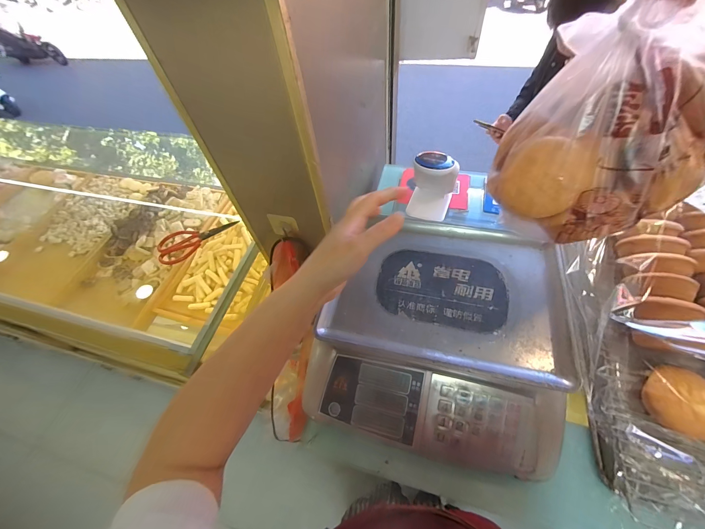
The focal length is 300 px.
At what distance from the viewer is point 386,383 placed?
1.367 ft

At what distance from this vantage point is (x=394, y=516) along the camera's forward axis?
425 mm

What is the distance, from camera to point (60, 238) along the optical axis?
1.085 m

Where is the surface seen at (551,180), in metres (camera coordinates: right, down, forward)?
(0.193, -0.082, 0.288)

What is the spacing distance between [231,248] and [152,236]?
31.3 centimetres

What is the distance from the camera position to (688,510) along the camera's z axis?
32.8 cm

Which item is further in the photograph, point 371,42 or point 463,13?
point 463,13

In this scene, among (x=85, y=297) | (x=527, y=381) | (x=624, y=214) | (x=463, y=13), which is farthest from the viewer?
(x=85, y=297)

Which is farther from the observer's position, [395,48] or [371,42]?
[395,48]

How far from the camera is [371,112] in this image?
2.050 feet

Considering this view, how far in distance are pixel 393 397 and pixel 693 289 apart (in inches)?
17.32

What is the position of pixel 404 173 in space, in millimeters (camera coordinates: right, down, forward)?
(131, -229, 748)

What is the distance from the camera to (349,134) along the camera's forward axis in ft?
1.945

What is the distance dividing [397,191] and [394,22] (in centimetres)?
57.5

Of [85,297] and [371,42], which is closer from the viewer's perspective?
[371,42]

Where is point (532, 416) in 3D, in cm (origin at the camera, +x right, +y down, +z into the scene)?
(22.9, 19.3, 37.6)

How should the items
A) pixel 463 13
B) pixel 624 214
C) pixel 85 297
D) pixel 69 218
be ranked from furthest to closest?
pixel 69 218 > pixel 85 297 > pixel 463 13 > pixel 624 214

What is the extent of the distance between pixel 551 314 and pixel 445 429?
8.39 inches

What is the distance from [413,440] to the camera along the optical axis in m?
0.404

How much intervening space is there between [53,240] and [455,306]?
141.8 centimetres

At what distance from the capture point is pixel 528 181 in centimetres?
30.1

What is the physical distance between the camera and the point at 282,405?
0.758m

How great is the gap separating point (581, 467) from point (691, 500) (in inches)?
3.98
